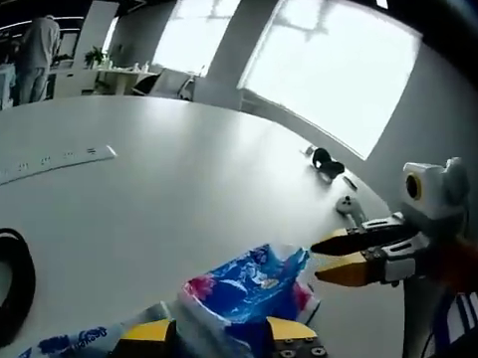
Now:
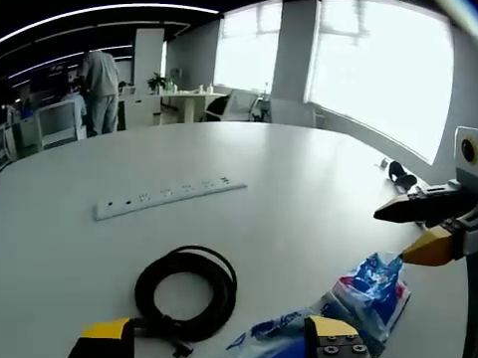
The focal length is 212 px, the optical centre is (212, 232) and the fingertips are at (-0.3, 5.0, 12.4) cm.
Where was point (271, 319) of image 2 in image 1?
[66, 334]
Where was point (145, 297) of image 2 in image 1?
out of view
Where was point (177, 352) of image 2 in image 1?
out of view
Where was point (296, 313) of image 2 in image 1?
[101, 330]
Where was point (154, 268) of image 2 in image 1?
out of view
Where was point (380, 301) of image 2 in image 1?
[256, 321]
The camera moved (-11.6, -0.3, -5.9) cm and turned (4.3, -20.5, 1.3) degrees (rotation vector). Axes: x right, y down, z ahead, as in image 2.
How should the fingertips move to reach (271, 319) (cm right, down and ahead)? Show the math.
In image 1: (66, 334)
Lens distortion: too large to triangulate
Depth ≈ 19.2 cm
Right of the camera ≈ 5.8 cm
Down from the camera ≈ 8.7 cm
Offset = (right, down, depth) − fingertips = (5.8, 8.7, 19.2) − (-0.3, 5.0, 12.4) = (6.1, 3.7, 6.8) cm
Between the fingers? no
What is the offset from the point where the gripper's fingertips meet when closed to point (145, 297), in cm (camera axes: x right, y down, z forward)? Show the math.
In image 1: out of view, so can't triangulate
Depth ≈ 20.1 cm
Right of the camera ≈ -6.8 cm
Down from the camera ≈ 6.7 cm
Offset = (right, down, depth) − fingertips = (-6.8, 6.7, 20.1) − (-0.3, 5.0, 12.4) = (-6.5, 1.7, 7.7) cm
Between the fingers? no
